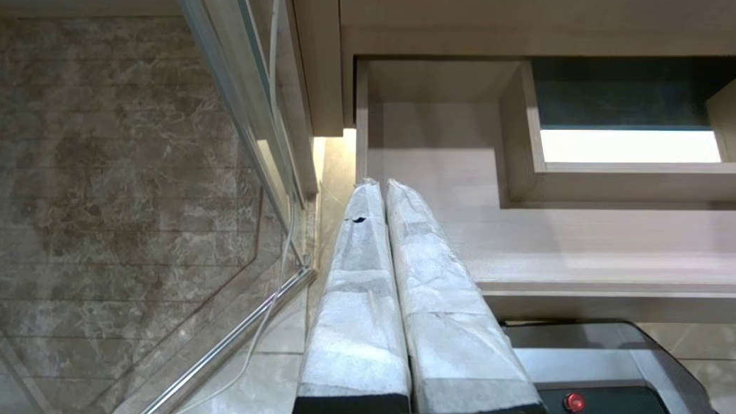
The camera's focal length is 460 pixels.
The estimated depth of the spot at column 544, row 198 from the camera is 27.6 inches.
Between the spot at column 33, row 83 and the spot at column 708, row 68, the one closer to the camera is the spot at column 708, row 68.
The estimated depth of the spot at column 217, row 252 from the camera is 34.7 inches.
Depth comparison of the spot at column 609, row 396 and the spot at column 274, row 298: the farther is the spot at column 274, row 298.
Measured from the camera, the spot at column 244, row 169 is 37.4 inches away.
